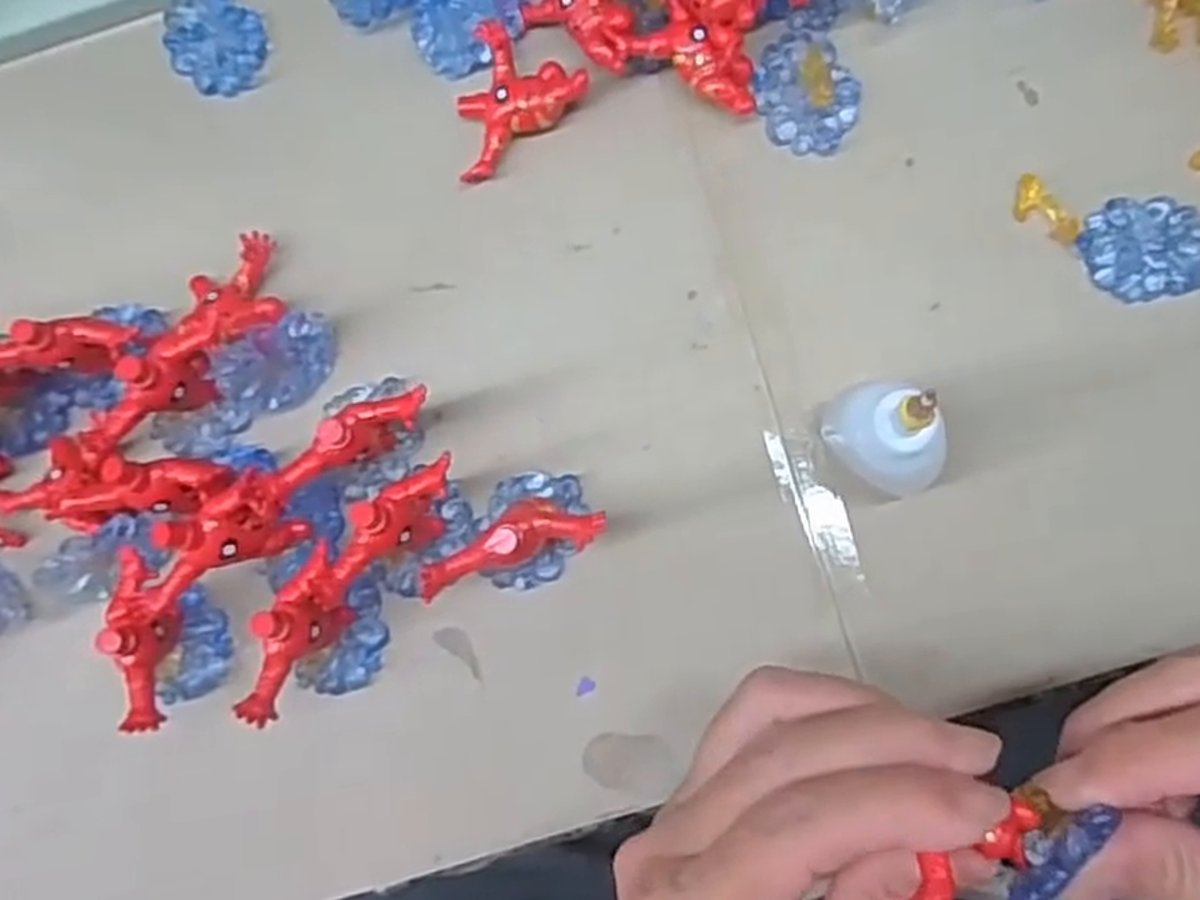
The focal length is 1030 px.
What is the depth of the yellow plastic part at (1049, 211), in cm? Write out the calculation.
Endpoints: (1015, 193), (1080, 226)
True size ≈ 2.2 cm
Apparent size = √((1080 − 1015)² + (226 − 193)²) = 73 px
Depth = focal length × true size ÷ apparent size = 1030 × 2.2 ÷ 73 = 31.0 cm
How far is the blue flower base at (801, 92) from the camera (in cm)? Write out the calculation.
Endpoints: (804, 27), (804, 156)
True size ≈ 4.0 cm
Apparent size = 156 − 27 = 129 px
Depth = focal length × true size ÷ apparent size = 1030 × 4.0 ÷ 129 = 31.9 cm
